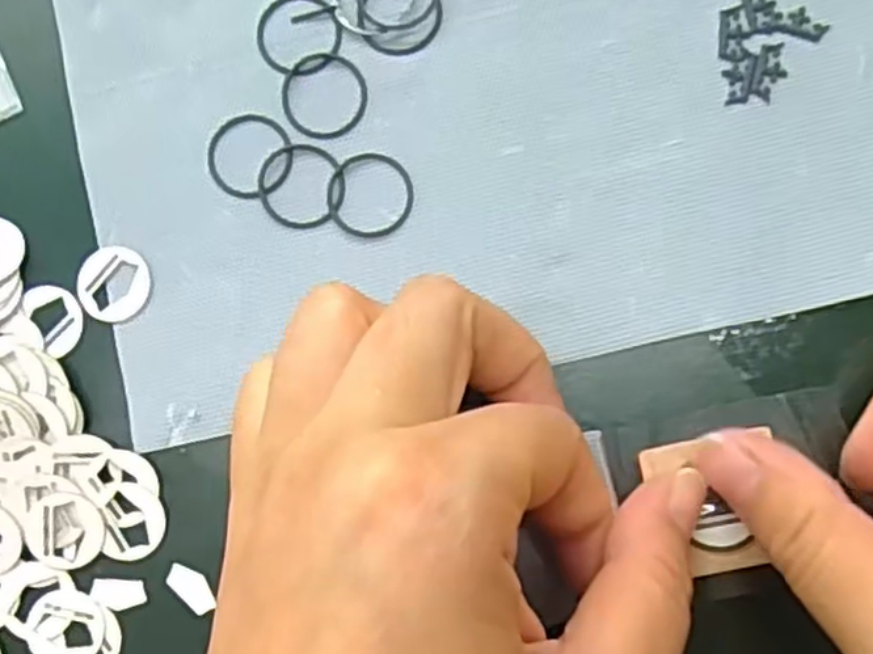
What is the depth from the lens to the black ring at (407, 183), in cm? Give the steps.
Edges: (327, 195), (415, 195)
Actual span across the line of sight ≈ 2.1 cm
Apparent span = 415 - 327 = 88 px
Focal length ≈ 890 px
Depth = focal length × actual span / apparent span = 890 × 2.1 / 88 = 21.2 cm
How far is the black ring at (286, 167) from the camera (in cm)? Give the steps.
Edges: (258, 185), (344, 185)
Actual span across the line of sight ≈ 2.0 cm
Apparent span = 344 - 258 = 86 px
Depth = focal length × actual span / apparent span = 890 × 2.0 / 86 = 20.7 cm
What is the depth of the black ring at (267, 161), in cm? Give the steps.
Edges: (206, 158), (293, 159)
Actual span across the line of sight ≈ 2.1 cm
Apparent span = √((293 - 206)² + (159 - 158)²) = 87 px
Depth = focal length × actual span / apparent span = 890 × 2.1 / 87 = 21.5 cm
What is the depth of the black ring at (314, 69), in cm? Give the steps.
Edges: (280, 96), (368, 96)
Actual span across the line of sight ≈ 2.1 cm
Apparent span = 368 - 280 = 88 px
Depth = focal length × actual span / apparent span = 890 × 2.1 / 88 = 21.2 cm
